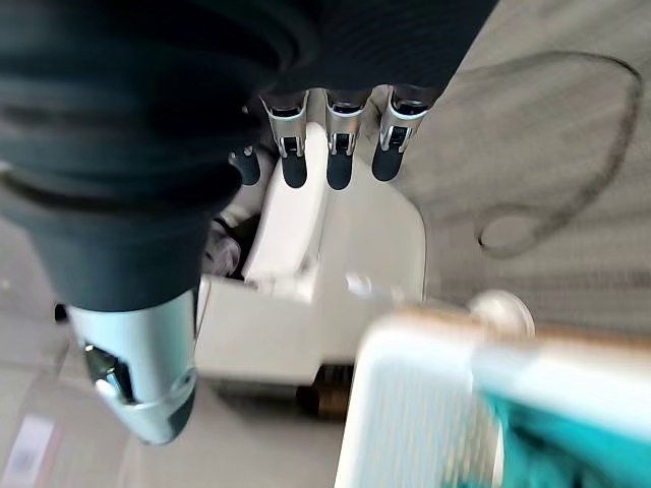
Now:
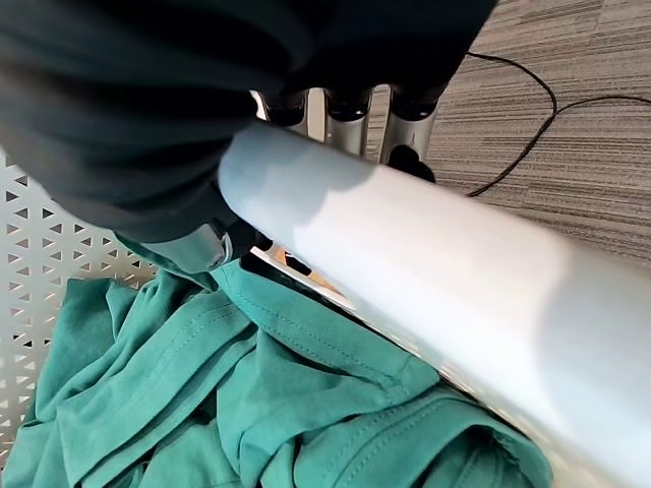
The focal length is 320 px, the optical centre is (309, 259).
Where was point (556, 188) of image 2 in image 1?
out of view
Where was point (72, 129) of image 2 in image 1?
on the gripper
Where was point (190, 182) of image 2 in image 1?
on the gripper
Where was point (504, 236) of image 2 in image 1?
moved
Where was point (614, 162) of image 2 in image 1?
out of view
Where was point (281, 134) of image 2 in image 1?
moved
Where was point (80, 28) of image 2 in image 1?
on the gripper
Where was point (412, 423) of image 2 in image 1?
out of view
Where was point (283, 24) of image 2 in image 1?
on the gripper
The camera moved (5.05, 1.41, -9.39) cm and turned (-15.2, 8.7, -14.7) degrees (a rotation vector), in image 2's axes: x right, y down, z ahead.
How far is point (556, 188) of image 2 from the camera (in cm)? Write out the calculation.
Match in image 1: out of view, so can't triangulate
Estimated depth ≈ 59.4 cm
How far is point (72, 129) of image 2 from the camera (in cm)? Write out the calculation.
Match in image 1: it moves with the camera, so can't triangulate
Estimated depth ≈ 4.4 cm
